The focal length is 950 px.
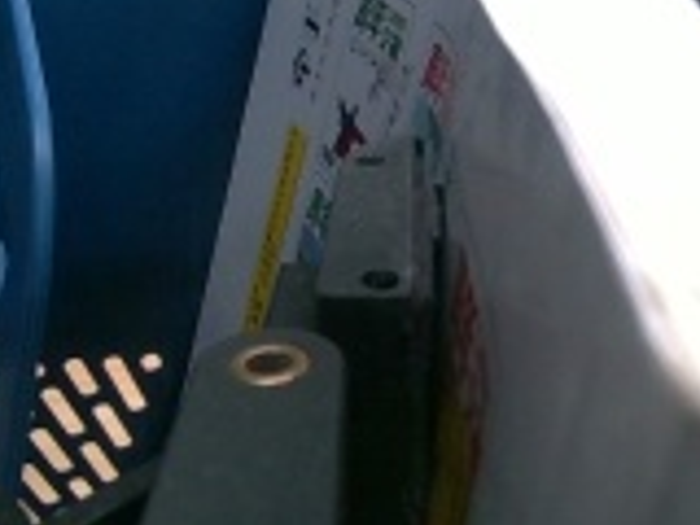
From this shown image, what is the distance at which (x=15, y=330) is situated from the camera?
5.17 inches

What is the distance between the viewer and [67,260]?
0.241 metres

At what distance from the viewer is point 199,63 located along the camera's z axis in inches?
8.33

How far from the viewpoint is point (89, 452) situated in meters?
0.304

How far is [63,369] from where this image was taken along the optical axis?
271mm

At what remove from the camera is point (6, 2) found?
0.474ft

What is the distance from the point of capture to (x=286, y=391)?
7.0 cm

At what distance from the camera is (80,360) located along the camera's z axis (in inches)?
10.66

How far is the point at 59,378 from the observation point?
0.274 m
